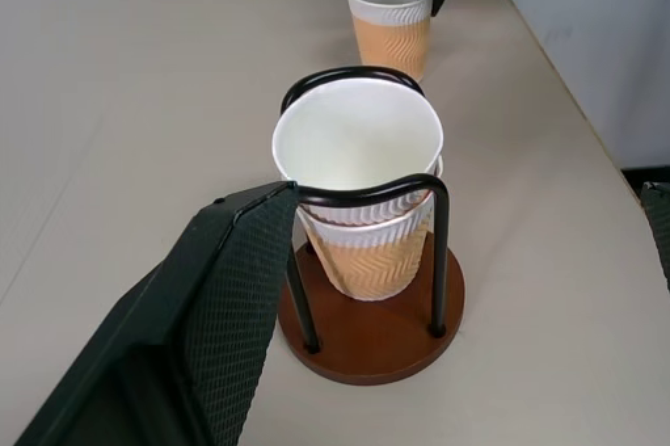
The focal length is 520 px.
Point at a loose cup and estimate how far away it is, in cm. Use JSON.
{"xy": [390, 25], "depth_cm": 39.4}
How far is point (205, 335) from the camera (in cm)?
6.5
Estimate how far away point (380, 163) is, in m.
0.27
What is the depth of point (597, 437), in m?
0.24
